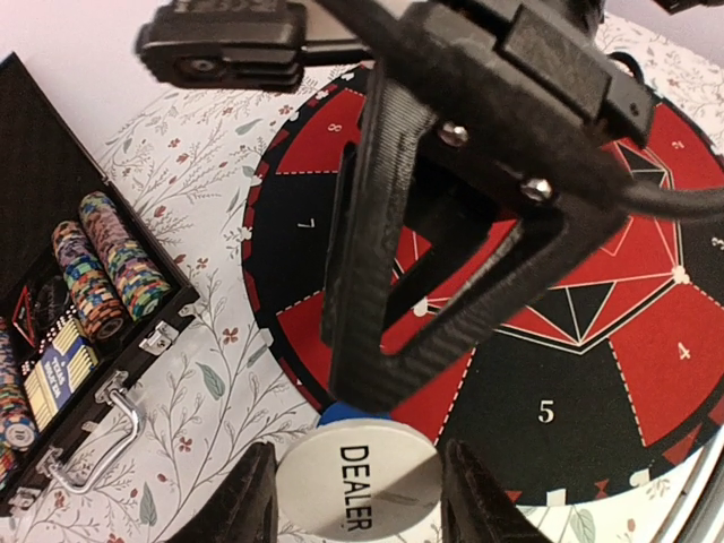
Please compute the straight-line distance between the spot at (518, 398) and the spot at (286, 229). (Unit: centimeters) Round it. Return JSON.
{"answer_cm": 21}
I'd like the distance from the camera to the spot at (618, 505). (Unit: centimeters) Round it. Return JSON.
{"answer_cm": 16}
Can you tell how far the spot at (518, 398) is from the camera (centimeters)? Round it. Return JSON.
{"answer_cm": 21}
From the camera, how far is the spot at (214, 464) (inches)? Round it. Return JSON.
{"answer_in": 9}
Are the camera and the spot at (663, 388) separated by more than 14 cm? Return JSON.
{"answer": true}
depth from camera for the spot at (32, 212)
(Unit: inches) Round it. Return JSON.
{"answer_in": 12}
